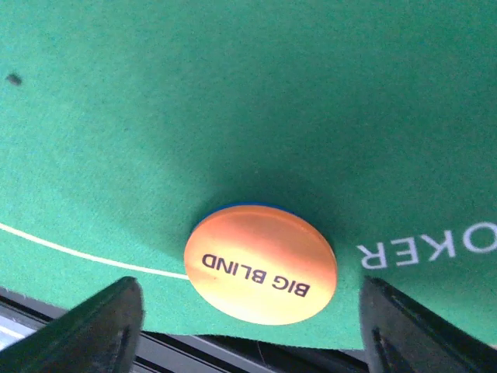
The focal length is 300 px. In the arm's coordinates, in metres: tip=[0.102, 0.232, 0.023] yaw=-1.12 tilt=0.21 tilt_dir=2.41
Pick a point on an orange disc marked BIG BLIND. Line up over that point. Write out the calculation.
Orange disc marked BIG BLIND: pixel (260, 264)
Going straight down, the gripper lands at: (254, 287)
Error right in the image ≈ 0.002 m
Error up in the image ≈ 0.010 m
Image right, in the arm's axes = (cos(yaw), sin(yaw)) = (cos(-1.12), sin(-1.12)) = (0.436, -0.900)
Image up, in the arm's axes = (-sin(yaw), cos(yaw)) = (0.900, 0.436)
Move = error right · image right + error up · image up = 0.002 · (0.436, -0.900) + 0.010 · (0.900, 0.436) = (0.010, 0.003) m
Target = tip + move = (0.102, 0.232) + (0.010, 0.003) = (0.112, 0.235) m
Length of the move = √(0.010² + 0.003²) = 0.010 m
Lined up before moving (within 0.02 m)? 0.010 < 0.02, so yes
